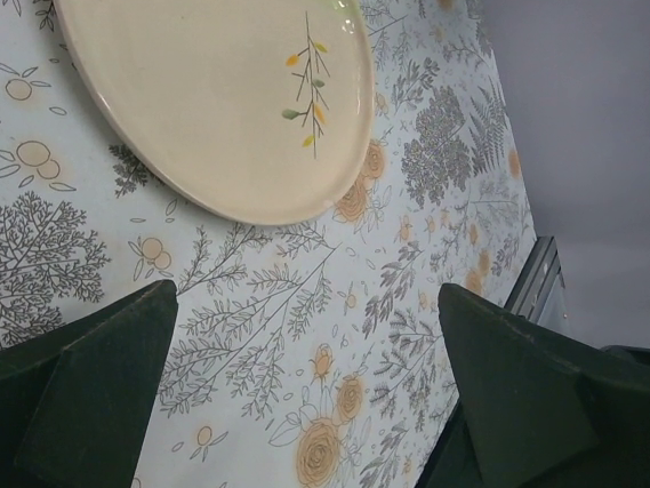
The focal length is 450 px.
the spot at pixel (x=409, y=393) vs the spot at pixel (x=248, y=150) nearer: the spot at pixel (x=248, y=150)
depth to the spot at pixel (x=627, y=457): 6.4 centimetres
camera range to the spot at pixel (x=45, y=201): 16.7 centimetres
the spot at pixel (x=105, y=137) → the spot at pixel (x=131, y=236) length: 4.3 centimetres
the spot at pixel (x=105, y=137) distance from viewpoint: 18.6 centimetres
